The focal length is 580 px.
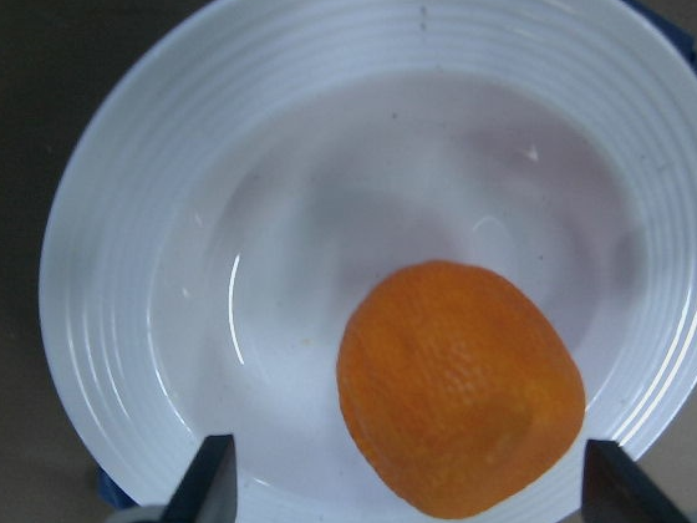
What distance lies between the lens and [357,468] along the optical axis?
242 millimetres

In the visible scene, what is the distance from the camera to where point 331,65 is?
0.158m

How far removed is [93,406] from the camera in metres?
0.193

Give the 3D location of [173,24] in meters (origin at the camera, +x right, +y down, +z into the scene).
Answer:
(-0.054, -0.073, 0.177)

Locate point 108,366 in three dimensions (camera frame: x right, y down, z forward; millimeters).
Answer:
(-79, 35, 190)

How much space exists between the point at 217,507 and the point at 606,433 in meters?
0.169

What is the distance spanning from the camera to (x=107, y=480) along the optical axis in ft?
0.799

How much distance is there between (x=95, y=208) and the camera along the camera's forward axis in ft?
0.532

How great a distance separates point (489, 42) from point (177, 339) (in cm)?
13.6

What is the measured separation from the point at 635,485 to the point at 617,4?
12.2 centimetres

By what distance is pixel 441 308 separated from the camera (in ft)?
0.556

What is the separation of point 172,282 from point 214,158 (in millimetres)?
45

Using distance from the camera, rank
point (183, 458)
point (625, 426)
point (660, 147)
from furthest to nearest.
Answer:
point (625, 426)
point (183, 458)
point (660, 147)

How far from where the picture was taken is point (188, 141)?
6.36 inches

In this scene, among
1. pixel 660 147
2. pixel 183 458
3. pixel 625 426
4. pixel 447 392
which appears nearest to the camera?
pixel 447 392

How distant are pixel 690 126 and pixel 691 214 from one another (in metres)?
0.031

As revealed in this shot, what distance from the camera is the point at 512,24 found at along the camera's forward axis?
0.158 m

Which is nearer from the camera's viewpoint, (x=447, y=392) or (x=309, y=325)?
(x=447, y=392)

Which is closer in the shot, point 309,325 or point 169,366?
point 169,366

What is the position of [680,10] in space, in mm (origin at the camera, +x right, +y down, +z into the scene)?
(112, -84, 193)

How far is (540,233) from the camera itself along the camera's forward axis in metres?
0.205

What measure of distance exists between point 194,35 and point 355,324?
3.72 inches

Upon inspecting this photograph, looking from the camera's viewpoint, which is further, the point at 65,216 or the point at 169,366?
the point at 169,366
